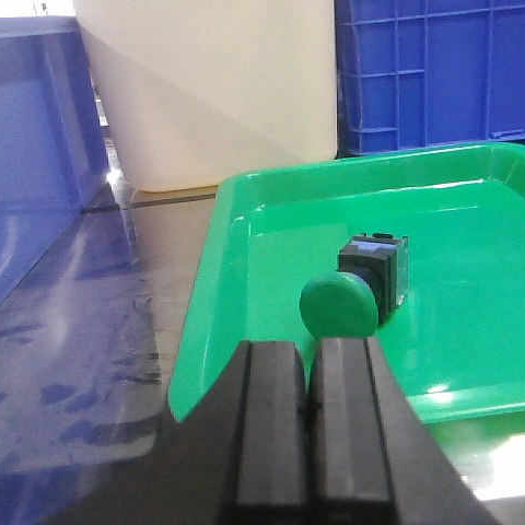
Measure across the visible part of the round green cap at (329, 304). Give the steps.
Actual span ≈ 3.7 cm
Endpoints: (300, 306), (374, 303)
Apparent span = √((374 − 300)² + (306 − 303)²) = 74 px
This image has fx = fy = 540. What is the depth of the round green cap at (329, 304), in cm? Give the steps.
Depth = focal length × actual span ÷ apparent span = 540 × 3.7 ÷ 74 = 27.0 cm
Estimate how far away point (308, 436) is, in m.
0.083
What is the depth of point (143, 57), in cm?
48.1
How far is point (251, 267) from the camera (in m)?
0.366
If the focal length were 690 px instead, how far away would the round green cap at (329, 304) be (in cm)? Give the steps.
Depth = focal length × actual span ÷ apparent span = 690 × 3.7 ÷ 74 = 34.5 cm
